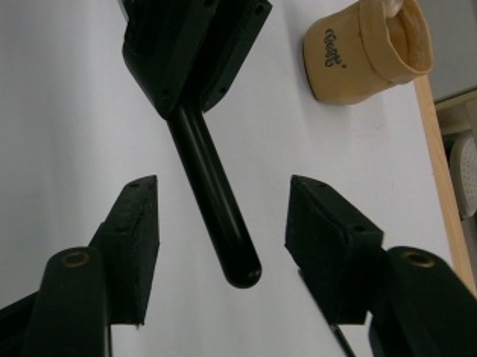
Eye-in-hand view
To turn away from the tan cup, should the wrist camera pan left or right?
Answer: left
If the tan cup were perfectly sharp in this shot, would any blur on the black handle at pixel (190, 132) come from it being in front of the focus or behind the focus?
Answer: in front of the focus
If you nudge a selection box from the tan cup to the black handle on this image using arrow keys, do you press left or right?
Answer: left
To bring the camera into contact with one of the black handle or the tan cup, which needs more travel?
Answer: the tan cup
